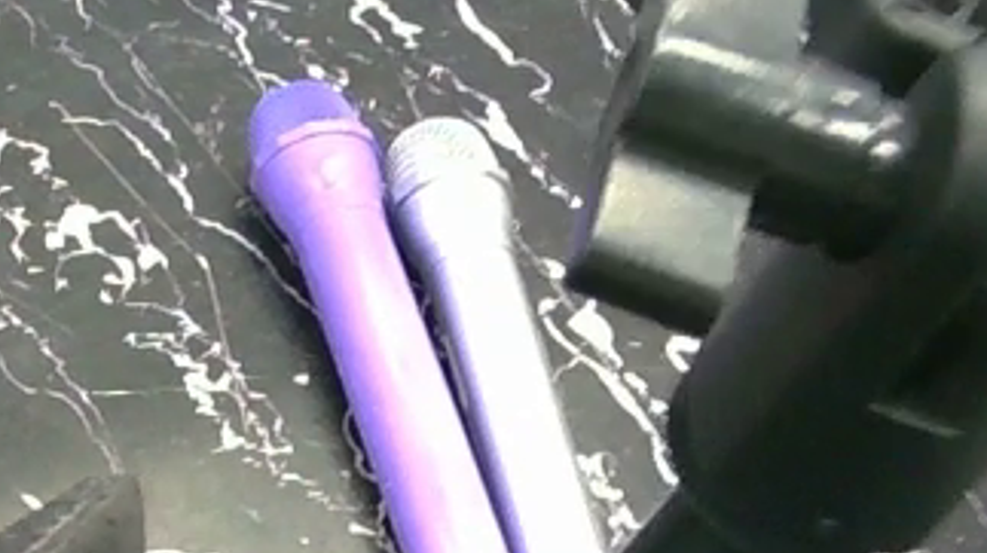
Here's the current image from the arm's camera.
Q: Tell the distance of the fingers tips to the plain purple microphone located at <313, 154>. In centimeters, please.
A: Close to 30.1 cm.
